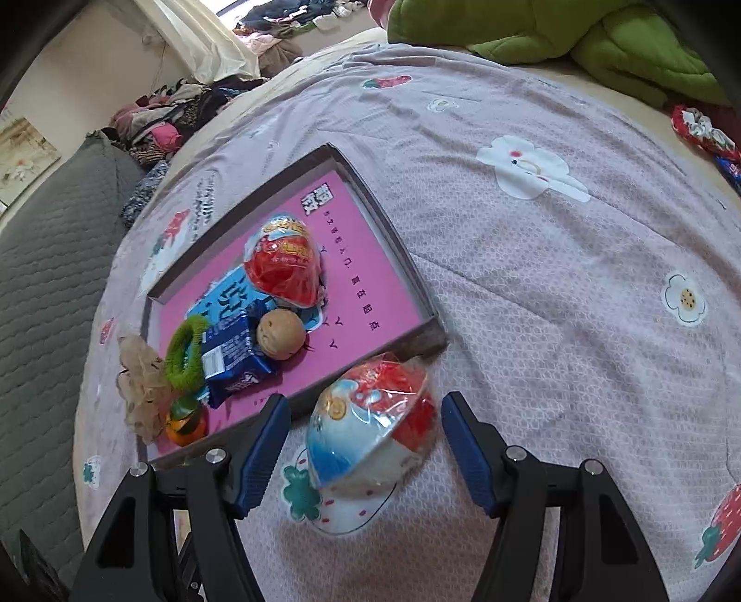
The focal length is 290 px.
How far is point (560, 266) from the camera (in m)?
0.132
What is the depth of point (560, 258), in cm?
13.3
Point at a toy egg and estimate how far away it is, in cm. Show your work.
Location: (281, 335)
Edge pixels: (260, 348), (300, 319)
Size in pixels = sqrt((300 - 260)^2 + (348 - 319)^2) = 49 px
Actual size: about 3.1 cm
Depth = focal length * actual size / size in pixels = 290 * 3.1 / 49 = 18.3 cm
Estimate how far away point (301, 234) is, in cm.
17.7
